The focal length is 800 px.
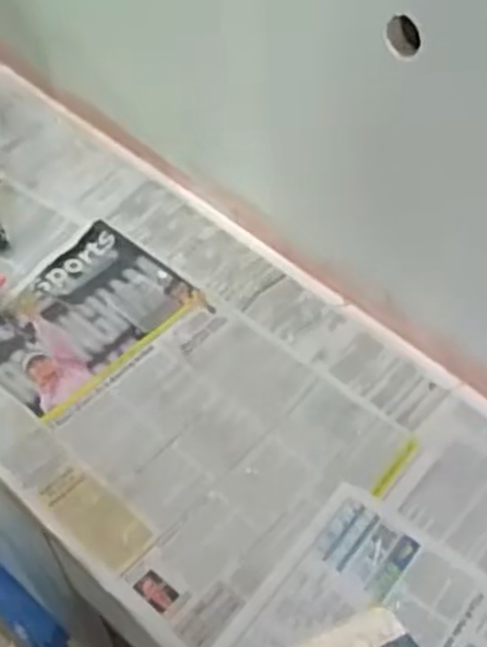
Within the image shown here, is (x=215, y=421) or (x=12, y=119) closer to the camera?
(x=215, y=421)

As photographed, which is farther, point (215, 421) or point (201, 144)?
point (201, 144)

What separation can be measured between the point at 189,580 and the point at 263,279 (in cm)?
36.7

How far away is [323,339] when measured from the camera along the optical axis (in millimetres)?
882

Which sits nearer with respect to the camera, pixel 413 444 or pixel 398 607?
pixel 398 607

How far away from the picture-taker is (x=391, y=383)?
0.858m

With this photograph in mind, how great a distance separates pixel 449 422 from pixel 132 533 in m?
0.346

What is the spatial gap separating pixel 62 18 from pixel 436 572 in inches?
31.10

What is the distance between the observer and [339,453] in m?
0.795

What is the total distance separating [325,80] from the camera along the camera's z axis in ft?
2.373

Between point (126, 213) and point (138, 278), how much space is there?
103 mm

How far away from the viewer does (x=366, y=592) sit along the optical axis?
0.715 meters

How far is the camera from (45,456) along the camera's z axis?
0.784 metres

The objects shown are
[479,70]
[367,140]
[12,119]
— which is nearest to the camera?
[479,70]

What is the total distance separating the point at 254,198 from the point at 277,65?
0.187m

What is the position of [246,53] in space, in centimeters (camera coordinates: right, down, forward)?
(0.3, -25.0, 77.9)

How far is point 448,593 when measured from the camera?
711 mm

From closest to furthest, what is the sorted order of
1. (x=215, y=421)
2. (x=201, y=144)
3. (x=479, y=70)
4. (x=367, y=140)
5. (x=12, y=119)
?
1. (x=479, y=70)
2. (x=367, y=140)
3. (x=215, y=421)
4. (x=201, y=144)
5. (x=12, y=119)

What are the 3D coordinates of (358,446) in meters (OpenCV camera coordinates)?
(0.116, 0.125, 0.795)

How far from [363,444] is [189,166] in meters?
0.406

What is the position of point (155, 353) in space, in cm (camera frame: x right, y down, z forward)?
(-9.5, 3.4, 86.7)

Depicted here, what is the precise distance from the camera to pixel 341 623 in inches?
27.14

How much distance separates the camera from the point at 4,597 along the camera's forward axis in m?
1.574
